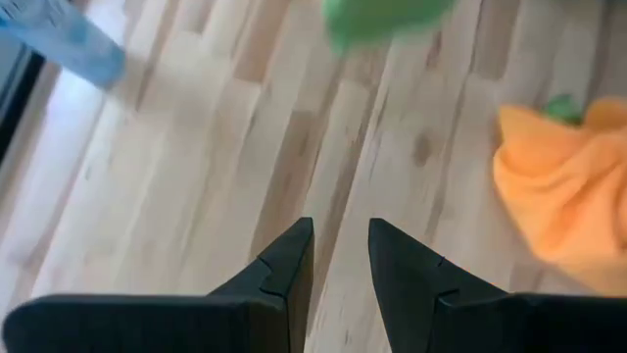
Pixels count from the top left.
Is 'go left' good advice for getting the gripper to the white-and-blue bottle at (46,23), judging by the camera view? Yes.
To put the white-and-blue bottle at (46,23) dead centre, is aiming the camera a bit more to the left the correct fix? Yes.
